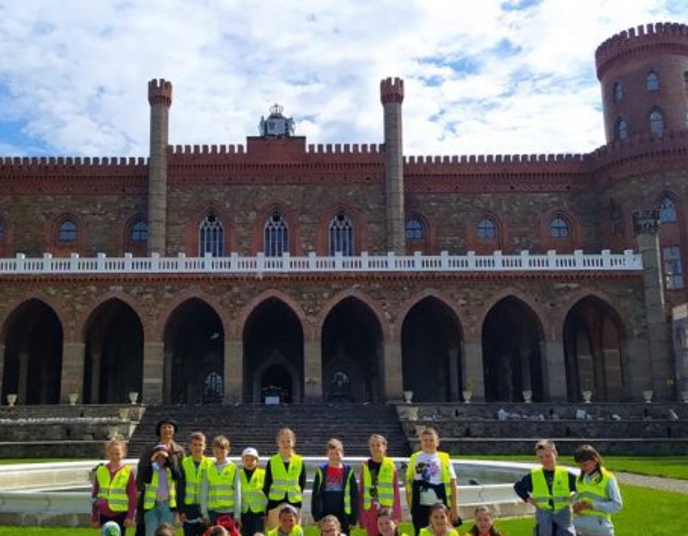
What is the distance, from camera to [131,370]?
36.3 m

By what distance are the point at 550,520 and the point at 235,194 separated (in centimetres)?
3266

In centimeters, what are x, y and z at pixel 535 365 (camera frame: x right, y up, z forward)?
(900, -460, 3568)

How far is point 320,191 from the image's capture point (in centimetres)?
3902

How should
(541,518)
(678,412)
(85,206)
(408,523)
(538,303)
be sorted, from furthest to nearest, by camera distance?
(85,206)
(538,303)
(678,412)
(408,523)
(541,518)

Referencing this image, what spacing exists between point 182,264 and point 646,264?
1963cm

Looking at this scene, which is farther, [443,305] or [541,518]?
[443,305]

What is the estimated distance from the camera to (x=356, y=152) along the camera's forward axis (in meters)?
39.2

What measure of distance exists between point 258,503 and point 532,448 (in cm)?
1658

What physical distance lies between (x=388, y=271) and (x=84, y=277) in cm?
1284

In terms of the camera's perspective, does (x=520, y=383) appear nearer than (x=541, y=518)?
No

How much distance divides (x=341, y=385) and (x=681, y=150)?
20217 mm

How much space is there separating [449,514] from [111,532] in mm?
3533

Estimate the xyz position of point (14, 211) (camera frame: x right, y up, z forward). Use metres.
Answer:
(-17.01, 2.93, 38.23)

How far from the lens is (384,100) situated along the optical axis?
39.1 m

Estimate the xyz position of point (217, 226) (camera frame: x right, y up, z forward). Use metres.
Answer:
(-6.53, 2.14, 38.56)

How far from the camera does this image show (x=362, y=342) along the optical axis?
36.3 meters

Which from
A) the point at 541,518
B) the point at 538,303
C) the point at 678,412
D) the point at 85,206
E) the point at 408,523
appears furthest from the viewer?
the point at 85,206

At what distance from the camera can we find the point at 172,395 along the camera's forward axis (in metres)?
33.7

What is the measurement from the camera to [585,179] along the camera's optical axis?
40062 millimetres

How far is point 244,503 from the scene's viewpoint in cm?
850

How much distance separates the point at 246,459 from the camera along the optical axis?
8315 mm

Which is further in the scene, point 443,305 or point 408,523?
point 443,305
